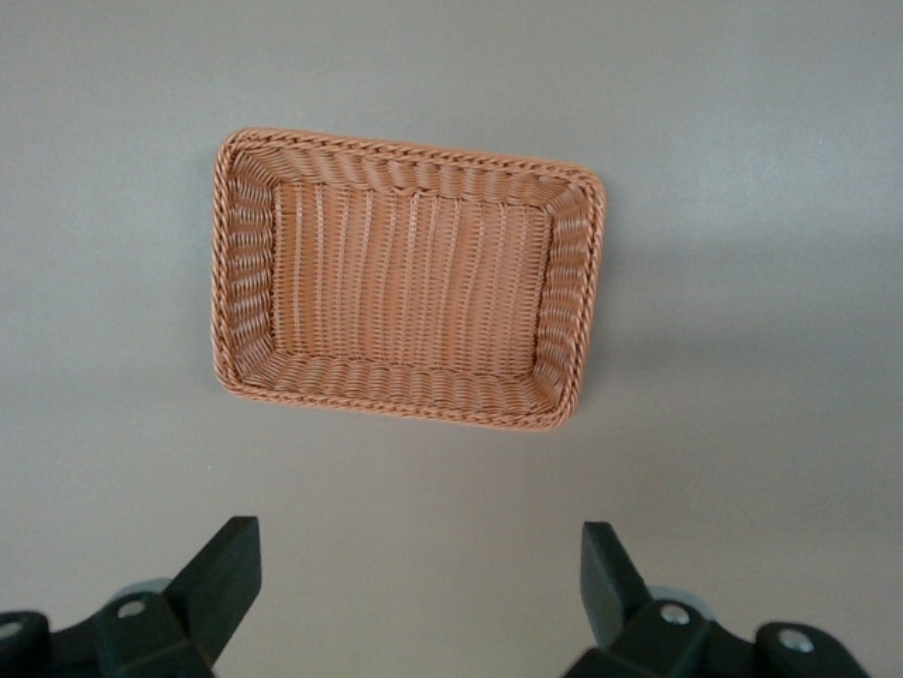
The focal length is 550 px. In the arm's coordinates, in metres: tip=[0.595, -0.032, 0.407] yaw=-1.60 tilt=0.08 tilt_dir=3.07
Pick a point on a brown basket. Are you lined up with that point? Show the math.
Brown basket: at (397, 278)
Spot straight below the gripper: (447, 338)
Offset right in the image ≈ -0.050 m
Offset up in the image ≈ 0.062 m
Image right, in the arm's axes = (cos(yaw), sin(yaw)) = (cos(-1.60), sin(-1.60)) = (-0.029, -1.000)
Image up, in the arm's axes = (-sin(yaw), cos(yaw)) = (1.000, -0.029)
Move = offset right × image right + offset up × image up = -0.050 × (-0.029, -1.000) + 0.062 × (1.000, -0.029) = (0.063, 0.048) m
New position = tip + move = (0.595, -0.032) + (0.063, 0.048) = (0.658, 0.016) m
Length of the move = √(0.063² + 0.048²) = 0.079 m
Lined up (within 0.02 m)? 0.079 ≥ 0.02, so no
